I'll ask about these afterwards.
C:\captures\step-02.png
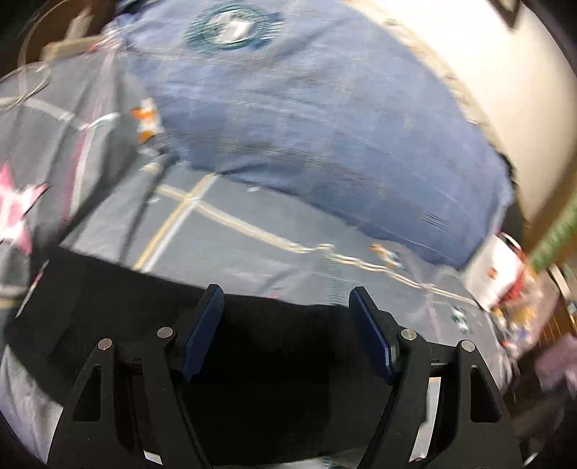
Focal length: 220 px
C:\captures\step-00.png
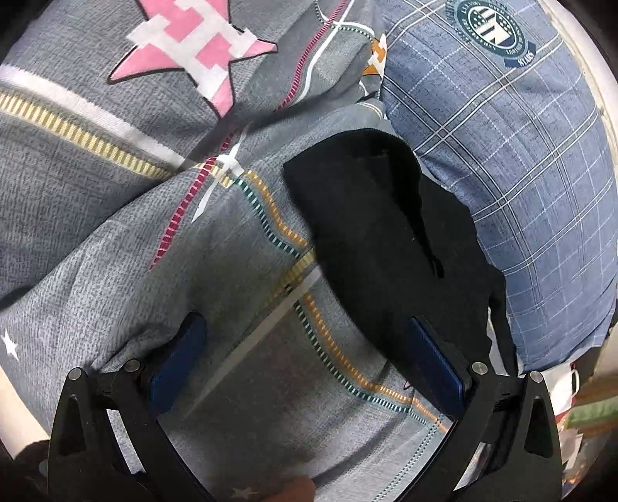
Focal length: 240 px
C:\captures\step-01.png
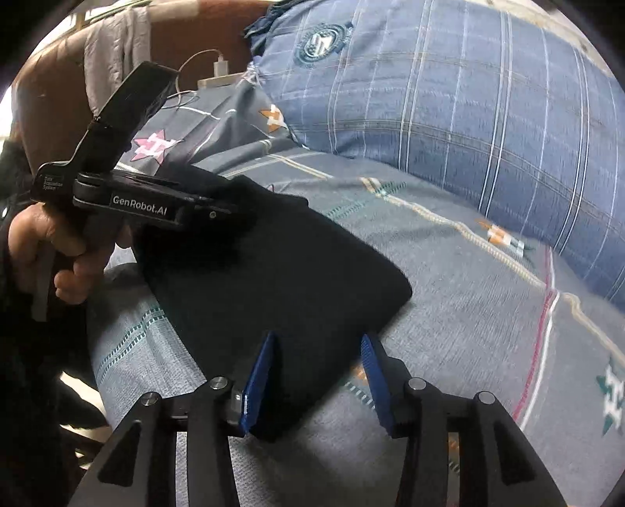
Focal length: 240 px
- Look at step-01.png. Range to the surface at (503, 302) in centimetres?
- 15.6cm
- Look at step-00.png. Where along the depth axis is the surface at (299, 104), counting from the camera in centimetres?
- 14.8cm
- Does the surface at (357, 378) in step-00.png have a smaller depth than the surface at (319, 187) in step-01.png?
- Yes
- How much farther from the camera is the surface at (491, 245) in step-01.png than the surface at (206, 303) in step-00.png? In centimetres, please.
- 11.0cm
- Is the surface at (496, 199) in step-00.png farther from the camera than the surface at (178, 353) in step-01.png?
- Yes
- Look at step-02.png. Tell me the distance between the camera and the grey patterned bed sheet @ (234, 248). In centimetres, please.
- 24.2cm
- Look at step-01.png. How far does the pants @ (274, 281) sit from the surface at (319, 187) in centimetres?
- 17.1cm
